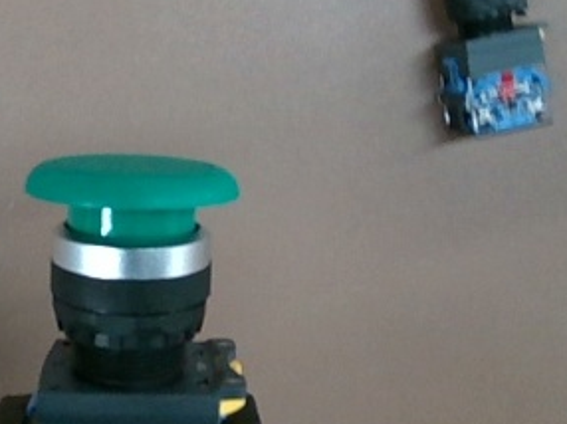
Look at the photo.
How far is the spot at column 447, row 236 from where the picture was taken, in millimeters? Roughly is fine. Approximately 356 millimeters.
How far is the green-capped button at column 129, row 185 from where the picture was taken, in millimeters? Roughly is fine. Approximately 130 millimeters.
How far is the red-capped button at column 488, row 42 from where the picture was taken, in millimeters? Roughly is fine. Approximately 313 millimeters.
